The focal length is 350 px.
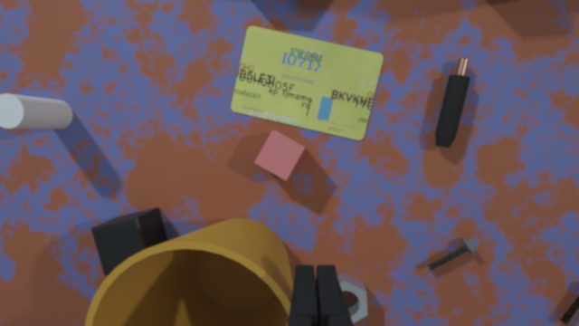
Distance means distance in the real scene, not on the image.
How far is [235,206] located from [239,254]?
95mm

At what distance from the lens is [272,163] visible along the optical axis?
20.3cm

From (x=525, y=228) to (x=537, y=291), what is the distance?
4.1cm

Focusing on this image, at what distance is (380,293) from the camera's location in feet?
0.742

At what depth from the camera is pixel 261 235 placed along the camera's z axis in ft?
0.621

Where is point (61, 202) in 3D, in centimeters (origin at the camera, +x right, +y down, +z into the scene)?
(-15.5, 2.7, 23.8)

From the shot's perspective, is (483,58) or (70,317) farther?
(70,317)

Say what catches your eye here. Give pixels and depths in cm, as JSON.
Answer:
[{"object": "card", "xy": [306, 82], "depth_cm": 21.7}, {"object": "nut", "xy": [359, 290], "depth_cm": 21.3}, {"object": "cup", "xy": [201, 281], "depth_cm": 23.1}, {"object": "block", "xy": [280, 155], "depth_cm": 20.2}, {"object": "bolt", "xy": [455, 254], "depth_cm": 21.4}, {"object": "plug", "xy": [452, 105], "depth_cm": 20.2}]

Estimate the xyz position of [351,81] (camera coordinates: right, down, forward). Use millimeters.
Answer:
(38, -50, 215)

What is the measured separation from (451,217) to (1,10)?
1.052 ft

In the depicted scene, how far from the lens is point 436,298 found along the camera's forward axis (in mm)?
224

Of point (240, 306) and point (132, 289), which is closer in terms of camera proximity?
point (132, 289)

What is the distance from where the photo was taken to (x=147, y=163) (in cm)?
23.1

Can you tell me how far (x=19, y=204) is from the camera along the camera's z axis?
24.0cm

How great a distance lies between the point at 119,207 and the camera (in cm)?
23.5

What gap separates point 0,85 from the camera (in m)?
0.234

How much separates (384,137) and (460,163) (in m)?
0.049
